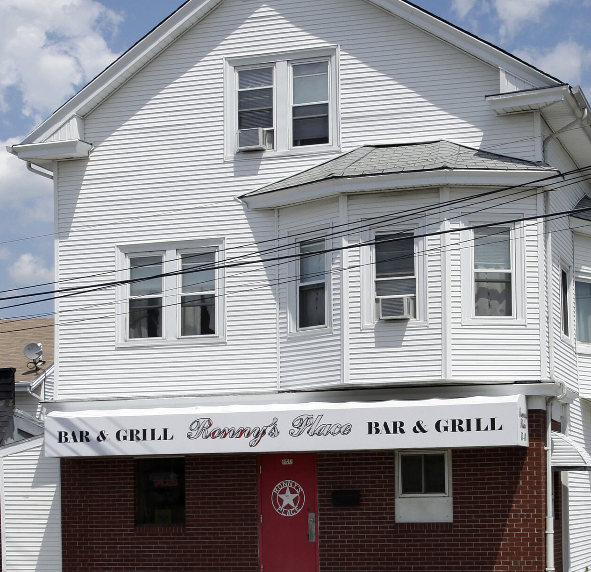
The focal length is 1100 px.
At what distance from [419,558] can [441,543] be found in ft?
1.35

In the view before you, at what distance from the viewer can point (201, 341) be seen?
18978 millimetres

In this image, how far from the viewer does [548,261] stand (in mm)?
17318

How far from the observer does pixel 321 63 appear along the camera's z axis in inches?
749

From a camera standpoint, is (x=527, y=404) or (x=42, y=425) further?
(x=42, y=425)

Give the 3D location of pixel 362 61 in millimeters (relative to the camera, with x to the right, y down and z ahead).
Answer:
(1148, -3827, 18666)

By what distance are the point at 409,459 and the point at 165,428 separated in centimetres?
394

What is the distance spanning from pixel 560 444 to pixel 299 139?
22.1 ft

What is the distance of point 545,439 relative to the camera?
16494 mm

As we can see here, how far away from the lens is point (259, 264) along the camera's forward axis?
1868 centimetres

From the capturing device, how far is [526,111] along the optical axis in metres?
17.5

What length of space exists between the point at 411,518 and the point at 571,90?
709 cm

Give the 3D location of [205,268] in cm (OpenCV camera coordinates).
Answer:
(-154, -30, 1893)

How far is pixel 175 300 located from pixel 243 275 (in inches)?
54.1

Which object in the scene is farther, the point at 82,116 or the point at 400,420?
the point at 82,116

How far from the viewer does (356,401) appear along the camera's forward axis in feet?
56.4

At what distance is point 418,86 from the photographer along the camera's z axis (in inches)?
723

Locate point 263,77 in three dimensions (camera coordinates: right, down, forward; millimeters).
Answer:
(-562, -3677, 19366)

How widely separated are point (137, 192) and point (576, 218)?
777 cm

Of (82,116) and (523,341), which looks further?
(82,116)

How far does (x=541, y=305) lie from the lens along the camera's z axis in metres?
16.9
